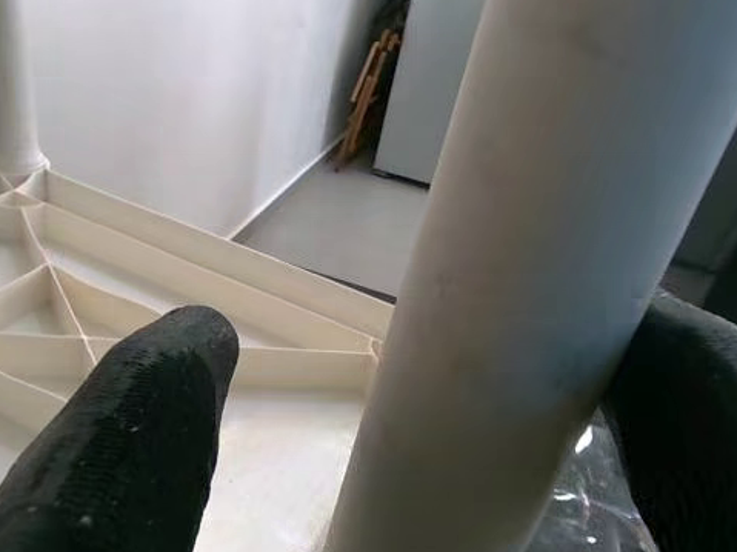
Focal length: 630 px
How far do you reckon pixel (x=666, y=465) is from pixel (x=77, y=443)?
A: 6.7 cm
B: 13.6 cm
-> A
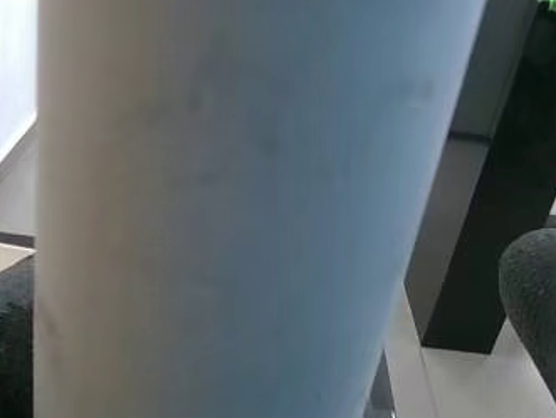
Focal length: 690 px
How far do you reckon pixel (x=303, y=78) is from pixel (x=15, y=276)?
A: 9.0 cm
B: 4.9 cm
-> B
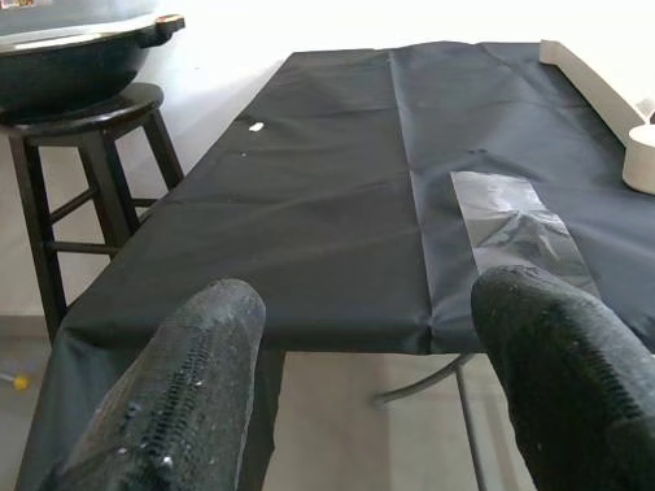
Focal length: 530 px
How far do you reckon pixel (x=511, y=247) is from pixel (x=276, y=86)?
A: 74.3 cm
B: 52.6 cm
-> B
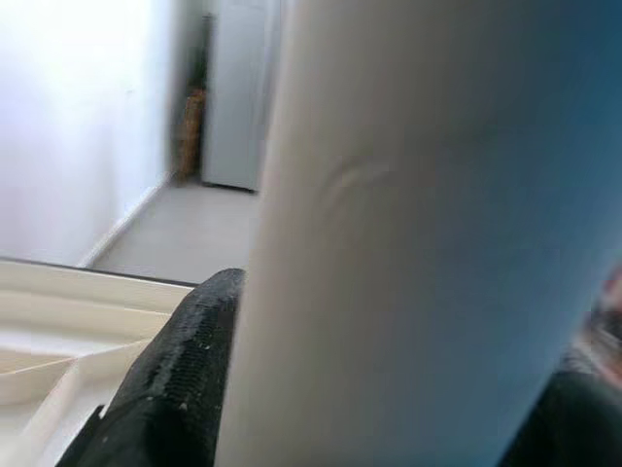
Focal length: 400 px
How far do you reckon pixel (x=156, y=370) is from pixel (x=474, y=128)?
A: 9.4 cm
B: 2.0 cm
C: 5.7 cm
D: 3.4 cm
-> C
